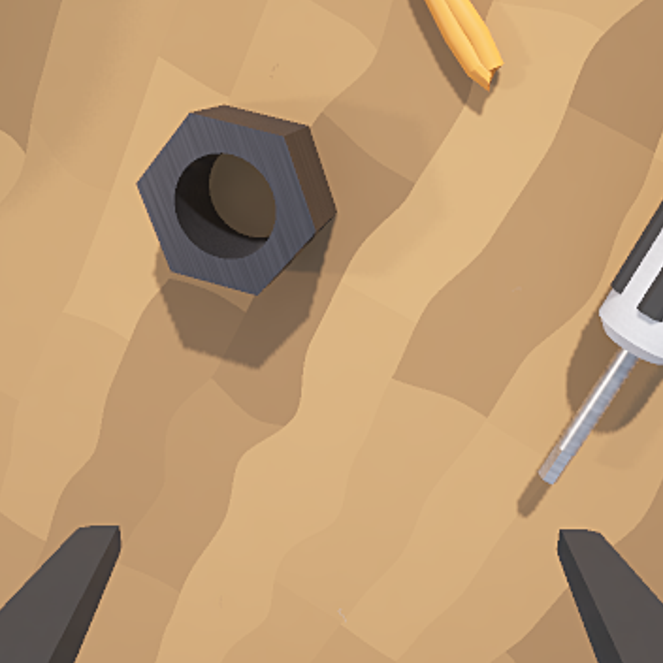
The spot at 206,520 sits 235 mm from the camera.
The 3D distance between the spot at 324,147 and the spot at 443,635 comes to 149 mm.
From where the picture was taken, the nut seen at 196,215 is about 185 mm away.
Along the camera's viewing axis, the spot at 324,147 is 182 mm out.
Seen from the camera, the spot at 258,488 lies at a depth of 225 mm.
